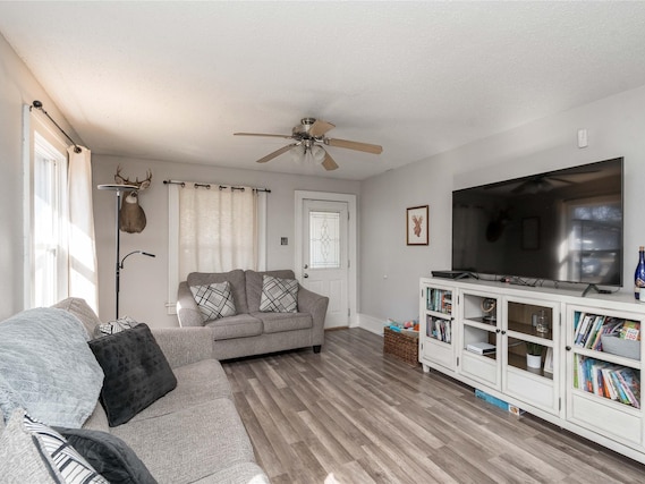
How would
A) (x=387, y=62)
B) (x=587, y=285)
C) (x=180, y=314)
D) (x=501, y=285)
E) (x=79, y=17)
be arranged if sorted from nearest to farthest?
(x=79, y=17) < (x=387, y=62) < (x=587, y=285) < (x=501, y=285) < (x=180, y=314)

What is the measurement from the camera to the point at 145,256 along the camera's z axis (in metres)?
4.12

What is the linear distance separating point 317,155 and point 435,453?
7.57 feet

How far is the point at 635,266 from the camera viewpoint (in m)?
2.19

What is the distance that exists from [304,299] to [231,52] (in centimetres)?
292

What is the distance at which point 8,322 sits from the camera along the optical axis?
141 centimetres

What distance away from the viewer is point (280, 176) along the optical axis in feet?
15.8

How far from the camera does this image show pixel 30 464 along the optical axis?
0.70m

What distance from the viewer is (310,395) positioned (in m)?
2.86

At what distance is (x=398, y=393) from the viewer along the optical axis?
286 centimetres

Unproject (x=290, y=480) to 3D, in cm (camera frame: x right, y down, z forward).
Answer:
(-17, 131, 183)

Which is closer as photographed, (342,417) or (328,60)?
(328,60)

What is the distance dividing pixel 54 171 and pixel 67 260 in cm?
72

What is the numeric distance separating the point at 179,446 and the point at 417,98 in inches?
98.0

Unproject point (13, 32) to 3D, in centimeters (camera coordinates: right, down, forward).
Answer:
(-154, -104, 172)

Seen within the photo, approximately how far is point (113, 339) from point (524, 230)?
2918 millimetres

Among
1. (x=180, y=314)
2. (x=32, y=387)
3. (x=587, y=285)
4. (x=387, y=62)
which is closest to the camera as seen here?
(x=32, y=387)

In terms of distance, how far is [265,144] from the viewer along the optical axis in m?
3.47

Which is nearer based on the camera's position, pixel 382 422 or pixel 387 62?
pixel 387 62

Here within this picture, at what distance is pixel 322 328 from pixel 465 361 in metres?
1.66

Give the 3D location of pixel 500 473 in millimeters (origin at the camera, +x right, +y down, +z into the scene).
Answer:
(1009, 1310, 1843)

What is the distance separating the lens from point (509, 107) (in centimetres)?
253

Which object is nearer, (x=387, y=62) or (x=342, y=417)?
(x=387, y=62)
